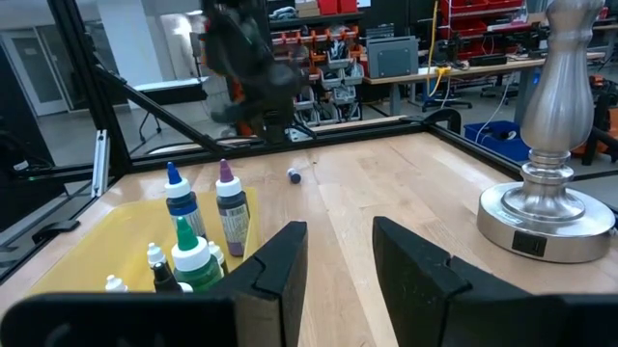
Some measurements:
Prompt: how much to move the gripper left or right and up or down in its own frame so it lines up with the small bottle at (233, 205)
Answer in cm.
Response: Move the gripper 9.9 centimetres left and 10.0 centimetres down.

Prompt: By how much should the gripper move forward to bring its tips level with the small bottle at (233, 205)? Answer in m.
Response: Approx. 0.221 metres.

